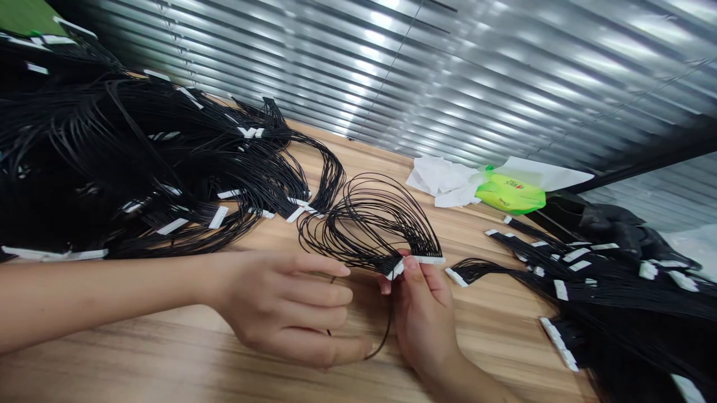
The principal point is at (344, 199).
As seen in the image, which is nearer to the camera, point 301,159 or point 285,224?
point 285,224

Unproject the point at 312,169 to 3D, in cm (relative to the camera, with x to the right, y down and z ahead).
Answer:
(-5.6, -7.1, 31.0)

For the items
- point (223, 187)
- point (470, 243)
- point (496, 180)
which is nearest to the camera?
point (223, 187)

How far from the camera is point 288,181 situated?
0.257m

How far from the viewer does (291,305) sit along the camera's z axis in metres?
0.107

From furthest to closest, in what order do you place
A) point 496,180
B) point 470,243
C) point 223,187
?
point 496,180
point 470,243
point 223,187

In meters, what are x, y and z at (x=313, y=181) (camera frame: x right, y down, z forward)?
(-0.052, -0.041, 0.292)

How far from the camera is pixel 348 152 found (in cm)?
37.6

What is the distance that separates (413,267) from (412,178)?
0.264 m

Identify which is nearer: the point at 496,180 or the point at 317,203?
the point at 317,203

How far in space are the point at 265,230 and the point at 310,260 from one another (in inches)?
5.44

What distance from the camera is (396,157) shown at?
16.11 inches

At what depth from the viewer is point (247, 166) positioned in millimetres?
241

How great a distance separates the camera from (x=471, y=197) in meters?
0.343

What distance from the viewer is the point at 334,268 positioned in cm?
11.2

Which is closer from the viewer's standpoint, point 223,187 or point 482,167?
point 223,187

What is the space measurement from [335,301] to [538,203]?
0.462 m

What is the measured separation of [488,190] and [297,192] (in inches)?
14.69

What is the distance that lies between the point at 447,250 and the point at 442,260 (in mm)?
128

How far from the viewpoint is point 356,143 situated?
40.3 cm

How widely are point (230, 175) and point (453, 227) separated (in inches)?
14.33

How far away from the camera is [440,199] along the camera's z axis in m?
0.328

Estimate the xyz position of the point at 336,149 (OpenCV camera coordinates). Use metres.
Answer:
(-0.018, -0.144, 0.374)
